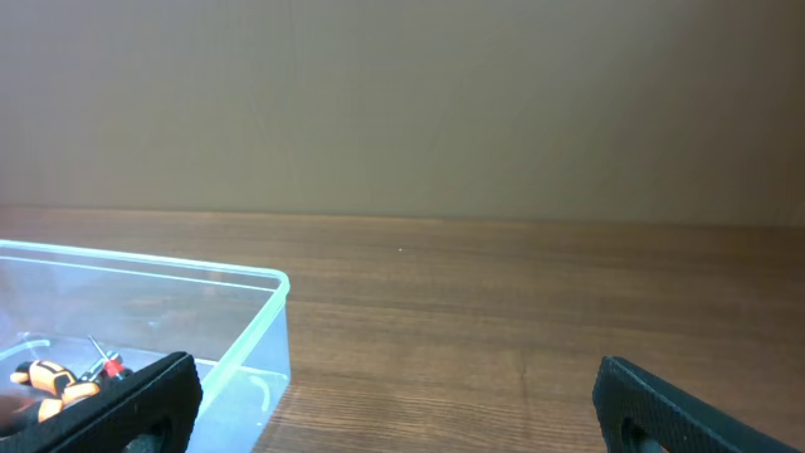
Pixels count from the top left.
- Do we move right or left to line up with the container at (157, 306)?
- For the container at (157, 306), it's left.
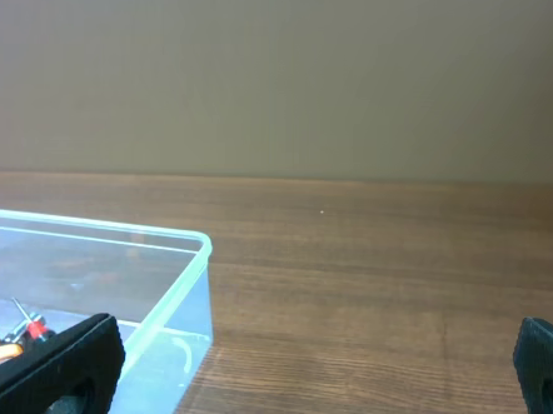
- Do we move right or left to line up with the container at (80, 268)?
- For the container at (80, 268), it's left.
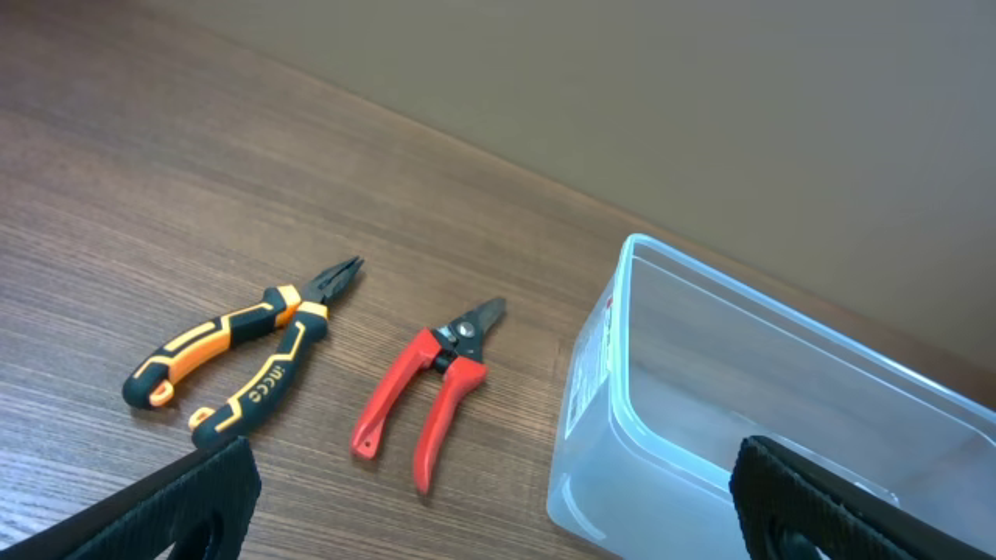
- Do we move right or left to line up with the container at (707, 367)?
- For the container at (707, 367), it's right.
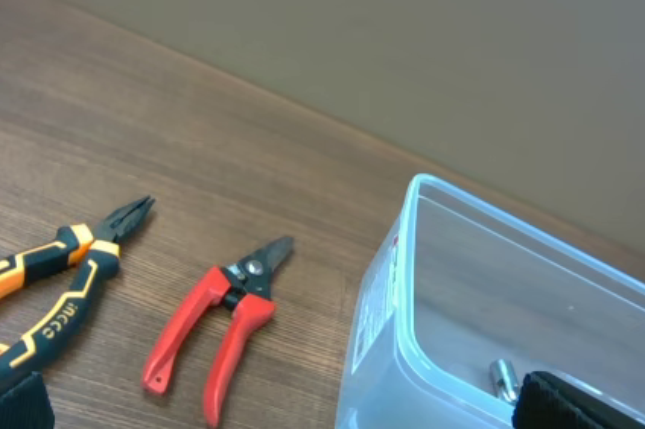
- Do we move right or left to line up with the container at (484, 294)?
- For the container at (484, 294), it's right.
